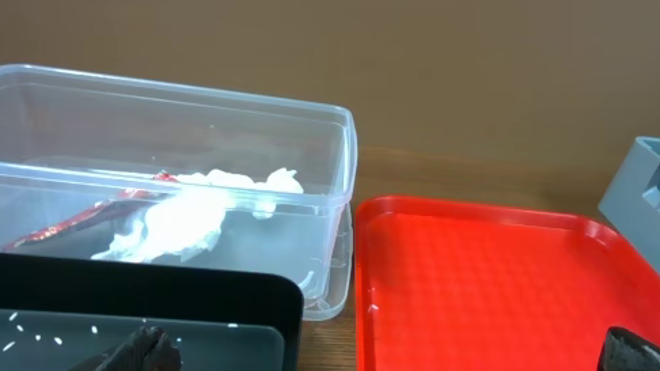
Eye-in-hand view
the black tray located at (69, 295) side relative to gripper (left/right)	left
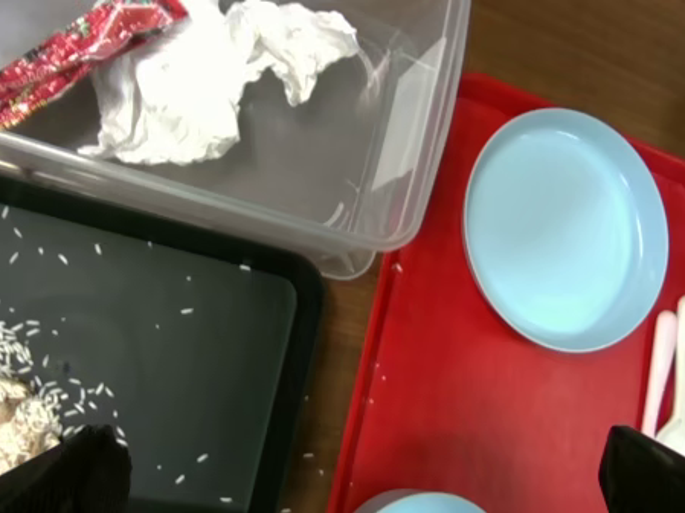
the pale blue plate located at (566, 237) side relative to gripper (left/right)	right
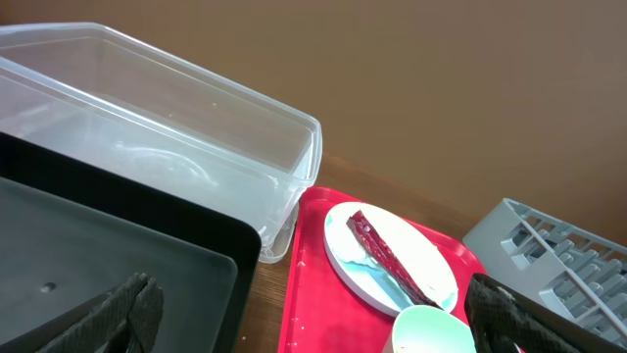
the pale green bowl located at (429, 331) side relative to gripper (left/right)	right
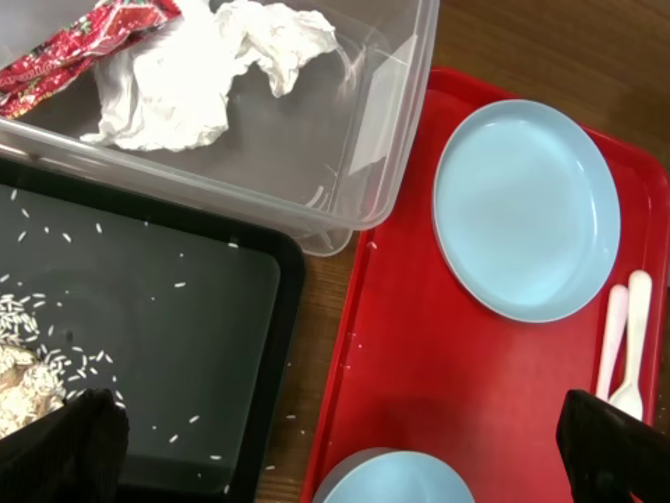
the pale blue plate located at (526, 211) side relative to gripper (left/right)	right
